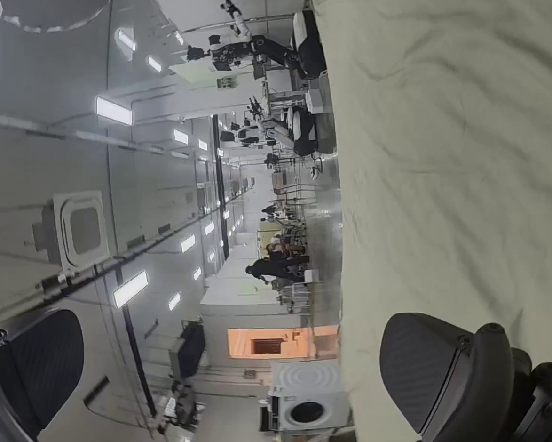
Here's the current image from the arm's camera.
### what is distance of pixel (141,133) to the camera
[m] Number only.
6.81

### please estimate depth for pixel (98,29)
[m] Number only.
5.01

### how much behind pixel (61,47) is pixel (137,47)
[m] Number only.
2.80

